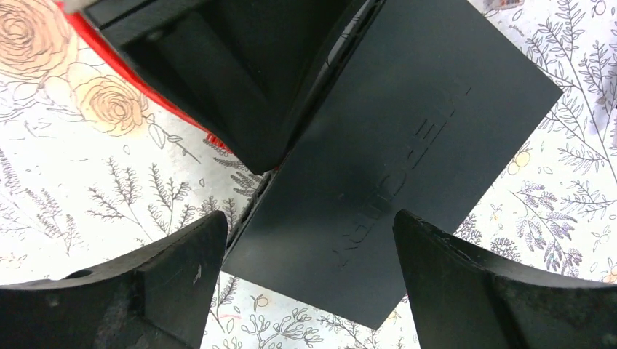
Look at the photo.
Range to point x=302, y=65?
10.5 cm
Range to point x=244, y=314?
19.2 cm
Range to point x=245, y=144?
12.6 cm
Range to point x=271, y=61?
10.3 cm
